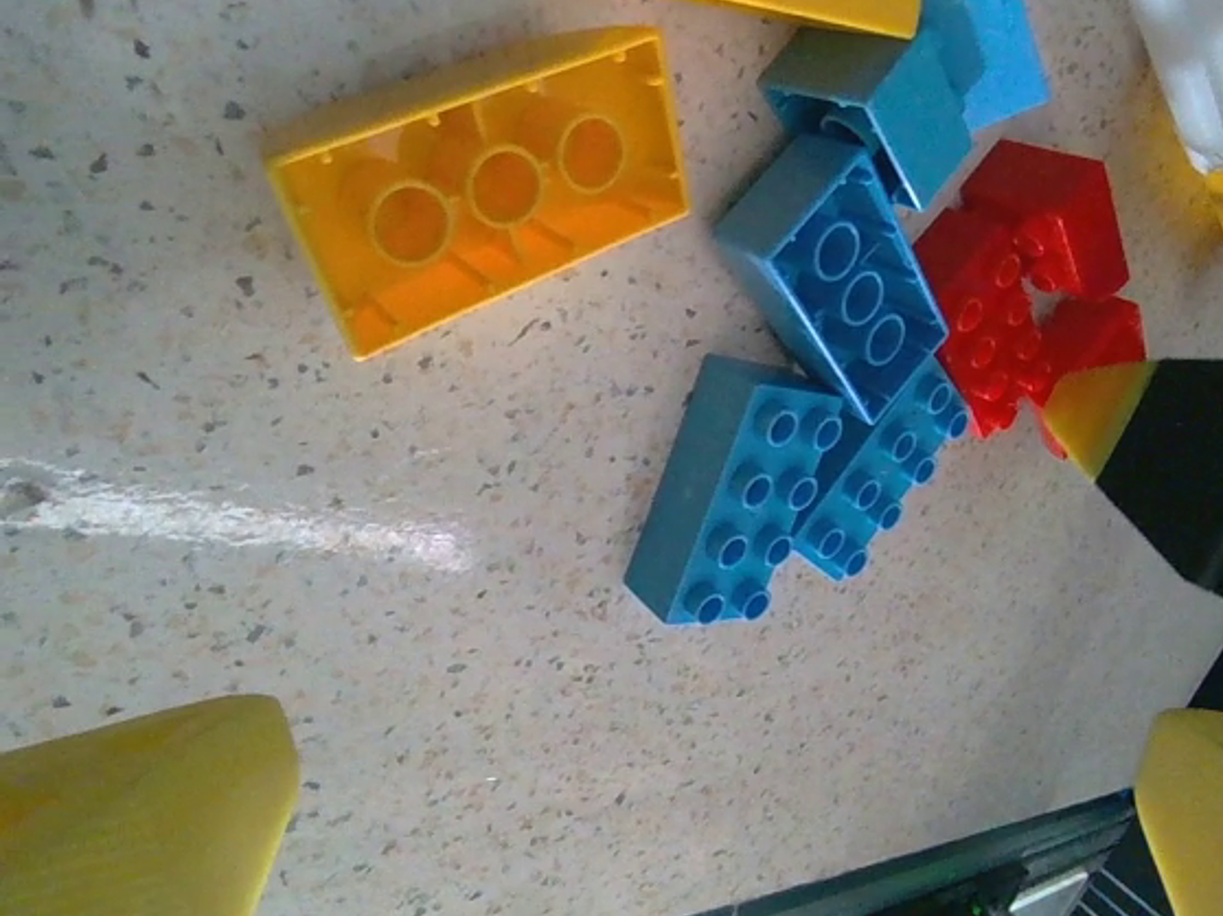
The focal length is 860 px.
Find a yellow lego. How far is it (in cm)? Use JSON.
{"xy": [446, 189], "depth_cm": 12.9}
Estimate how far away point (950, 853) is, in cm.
47.8
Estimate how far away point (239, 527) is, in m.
0.15
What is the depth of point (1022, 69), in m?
0.17
